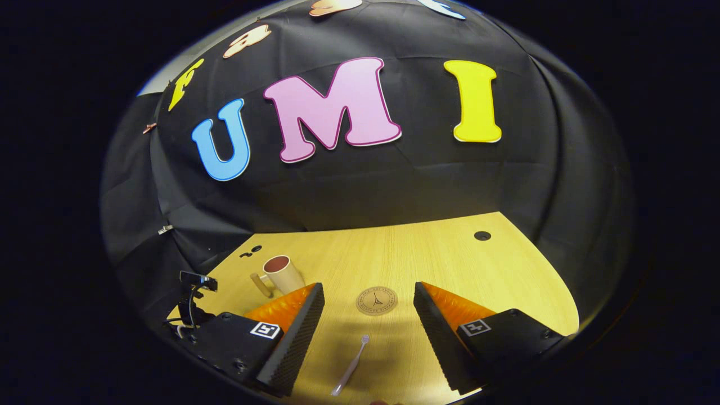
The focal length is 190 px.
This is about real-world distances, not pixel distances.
* **the spot at pixel [306, 185] / the spot at pixel [436, 130] distance:** 44.0cm
* **range to the spot at pixel [436, 130]:** 42.6cm
* **range to the spot at pixel [306, 185]:** 56.4cm
* **viewer distance to the spot at pixel [496, 115]:** 35.3cm
* **the spot at pixel [385, 306] camera distance:** 32.7cm
* **nearest pick (the spot at pixel [255, 306], the spot at pixel [421, 164]):** the spot at pixel [255, 306]
* **the spot at pixel [513, 227] depth estimate:** 43.8cm
